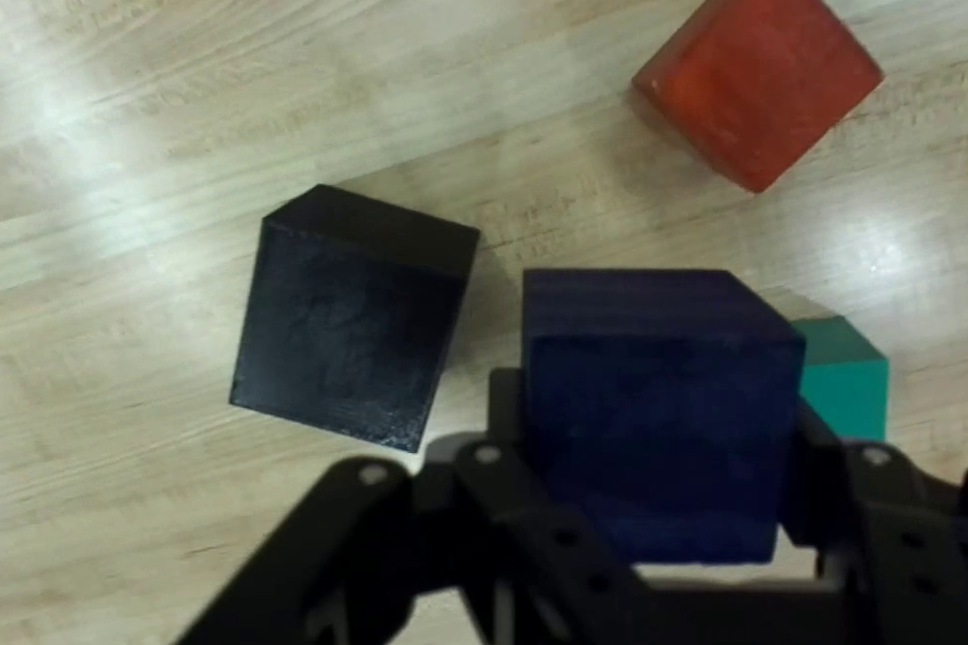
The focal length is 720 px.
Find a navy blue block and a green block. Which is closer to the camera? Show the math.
Navy blue block: at (661, 414), depth ≈ 13.6 cm
Green block: at (846, 398), depth ≈ 25.3 cm
Compare the depths: 13.6 < 25.3
Answer: navy blue block
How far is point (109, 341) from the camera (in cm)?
30.9
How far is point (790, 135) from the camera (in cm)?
21.3
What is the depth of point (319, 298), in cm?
22.3
